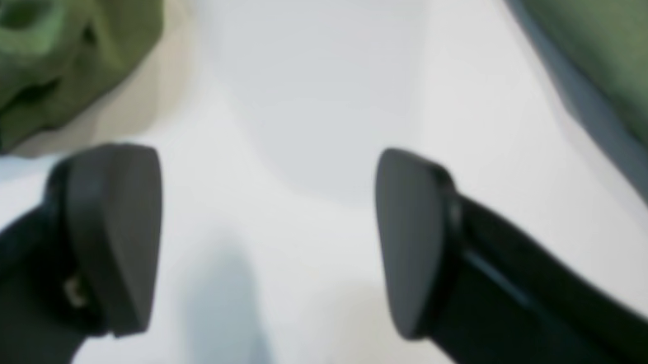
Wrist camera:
Question: From where this photo was taken, how far away is point 69,239?
Answer: 7 cm.

Question: Camera distance of point 175,43?
Answer: 22 cm.

Question: Is point 363,336 less than 30 cm from the camera? Write 1 for yes and 0 for no.
Answer: 1

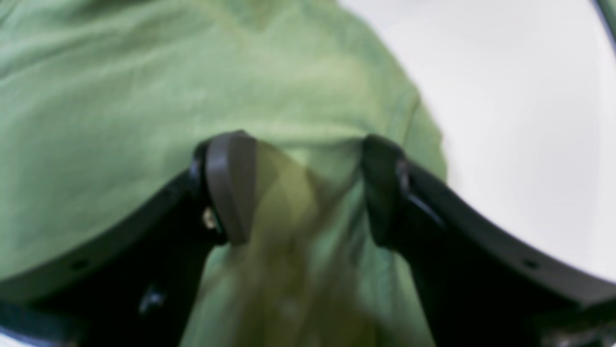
Question: From where this photo was taken, how far away is point 483,74?
Answer: 12 cm.

Question: Camera distance of point 432,26?
Answer: 13 cm.

Question: Is point 393,228 less than 20 cm from the camera? Write 1 for yes and 0 for no.
Answer: 1

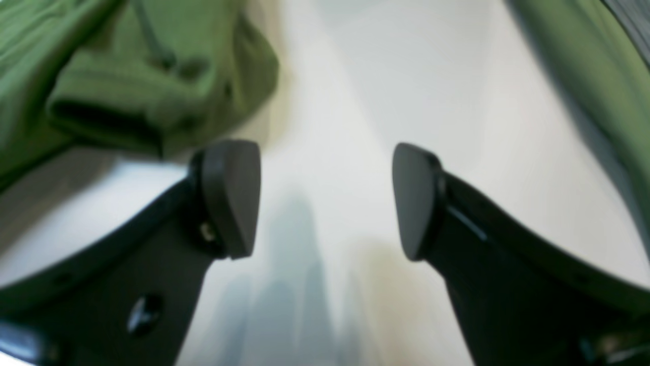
Question: From where this photo was taken, how far away is point 92,258?
Answer: 5 cm.

Question: Camera distance of point 161,327?
Answer: 7 cm.

Question: Is point 65,238 less than 40 cm from the camera? Write 1 for yes and 0 for no.
Answer: 1

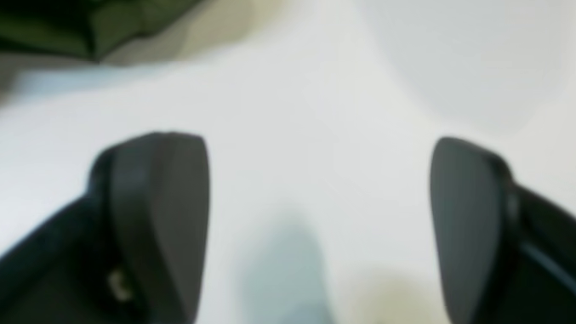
Question: From where this photo was taken, how far away is point 65,55?
Answer: 20 cm.

Question: Camera distance of point 111,194?
Answer: 8 cm.

Question: Is point 372,21 less than 9.7 cm from the camera? Write 1 for yes and 0 for no.
Answer: 0

